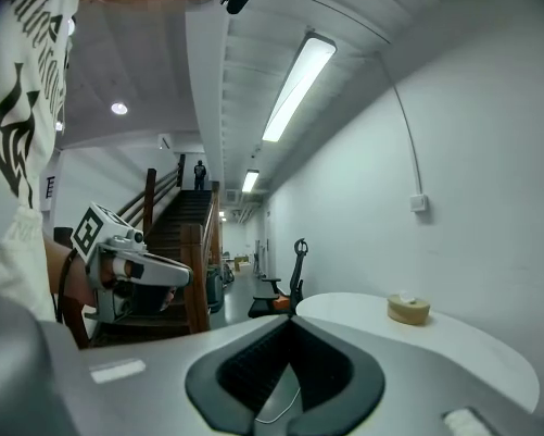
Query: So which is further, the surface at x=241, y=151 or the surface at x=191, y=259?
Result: surface at x=241, y=151
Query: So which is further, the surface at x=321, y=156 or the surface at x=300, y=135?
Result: surface at x=300, y=135
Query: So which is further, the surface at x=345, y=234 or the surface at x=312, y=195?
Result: surface at x=312, y=195
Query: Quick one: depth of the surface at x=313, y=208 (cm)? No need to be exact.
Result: 200
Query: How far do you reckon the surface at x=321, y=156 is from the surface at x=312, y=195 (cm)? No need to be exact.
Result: 49
